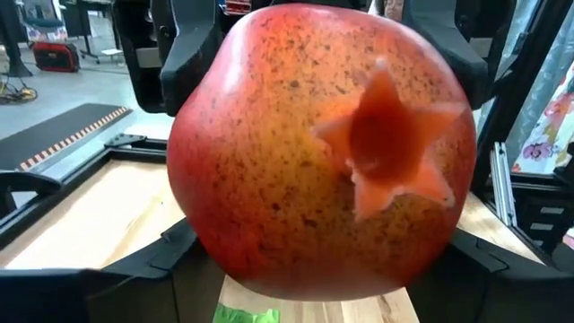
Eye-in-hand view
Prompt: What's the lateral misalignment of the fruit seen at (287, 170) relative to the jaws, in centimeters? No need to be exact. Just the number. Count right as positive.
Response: -1

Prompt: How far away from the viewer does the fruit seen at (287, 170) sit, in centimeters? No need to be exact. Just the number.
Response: 6

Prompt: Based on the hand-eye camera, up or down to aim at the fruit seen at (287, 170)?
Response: up

